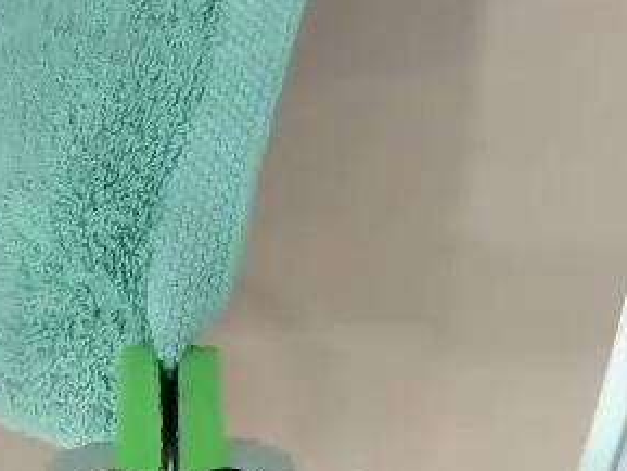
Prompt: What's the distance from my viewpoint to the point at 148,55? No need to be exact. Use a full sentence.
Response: The distance from the camera to the point at 148,55 comes out to 0.20 metres.

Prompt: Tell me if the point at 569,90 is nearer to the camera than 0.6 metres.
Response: Yes.

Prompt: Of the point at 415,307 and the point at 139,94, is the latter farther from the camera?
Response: No.

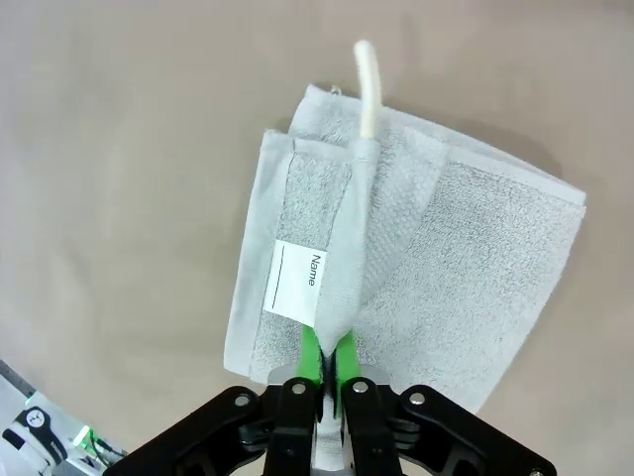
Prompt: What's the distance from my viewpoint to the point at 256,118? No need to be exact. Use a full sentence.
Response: The distance from the camera to the point at 256,118 comes out to 0.19 metres.

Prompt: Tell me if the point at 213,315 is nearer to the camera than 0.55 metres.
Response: Yes.

